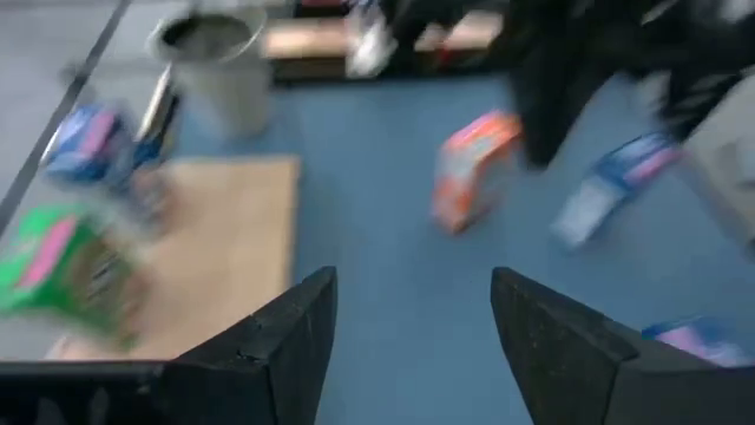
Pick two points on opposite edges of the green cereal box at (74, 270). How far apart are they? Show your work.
Real size ≈ 11.5 cm
Endpoints: (10, 251), (145, 291)
Size in pixels = sqrt((145 - 10)^2 + (291 - 251)^2) = 141 px
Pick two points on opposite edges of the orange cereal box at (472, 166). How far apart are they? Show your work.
Real size ≈ 14.1 cm
Endpoints: (452, 232), (489, 112)
Size in pixels = sqrt((489 - 452)^2 + (232 - 112)^2) = 126 px
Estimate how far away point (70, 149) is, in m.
0.305
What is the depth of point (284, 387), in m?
0.065
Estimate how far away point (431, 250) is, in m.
0.444
